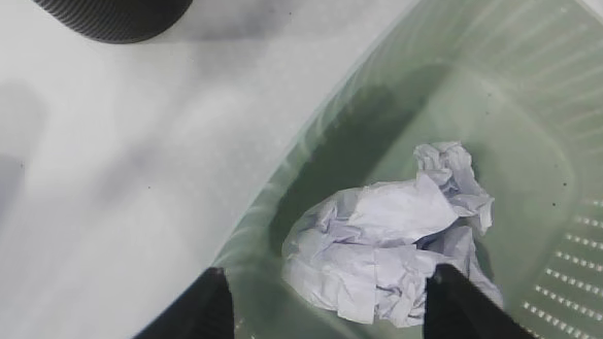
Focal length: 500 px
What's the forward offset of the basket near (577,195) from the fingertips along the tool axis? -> about 14.1 centimetres
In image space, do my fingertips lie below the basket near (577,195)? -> yes
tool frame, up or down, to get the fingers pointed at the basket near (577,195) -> down
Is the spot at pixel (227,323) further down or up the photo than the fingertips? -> down
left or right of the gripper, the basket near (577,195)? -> right
